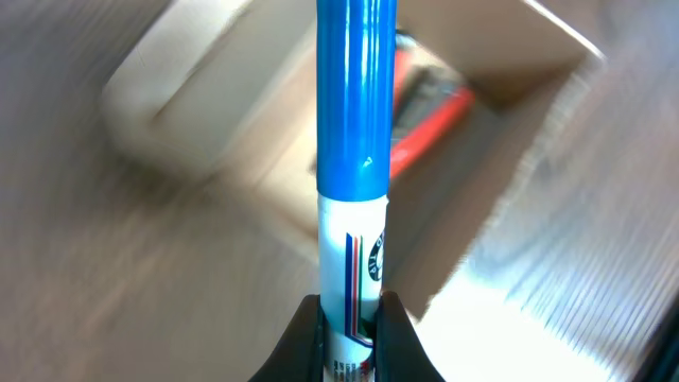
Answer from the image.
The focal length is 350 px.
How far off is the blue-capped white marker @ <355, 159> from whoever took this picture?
The blue-capped white marker @ <355, 159> sits 7.0cm from the camera.
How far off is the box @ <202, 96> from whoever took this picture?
The box @ <202, 96> sits 28.1cm from the camera.
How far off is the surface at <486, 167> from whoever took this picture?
The surface at <486, 167> sits 25.8cm from the camera.
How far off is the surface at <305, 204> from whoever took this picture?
The surface at <305, 204> sits 28.0cm from the camera.
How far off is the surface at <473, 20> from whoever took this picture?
The surface at <473, 20> sits 22.7cm from the camera.
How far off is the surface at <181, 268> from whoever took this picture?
The surface at <181, 268> sits 27.1cm from the camera.
